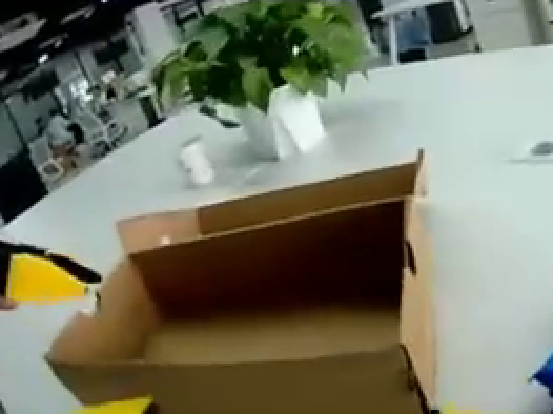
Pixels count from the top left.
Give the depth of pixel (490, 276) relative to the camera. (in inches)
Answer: ~13.3 inches
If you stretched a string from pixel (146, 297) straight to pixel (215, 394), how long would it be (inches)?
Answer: ~8.2 inches
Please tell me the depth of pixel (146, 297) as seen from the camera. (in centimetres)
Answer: ~44.3 centimetres
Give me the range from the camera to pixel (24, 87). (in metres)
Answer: ~4.991 metres
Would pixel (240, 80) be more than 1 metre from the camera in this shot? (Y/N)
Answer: N
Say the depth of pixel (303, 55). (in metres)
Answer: ~0.699 metres
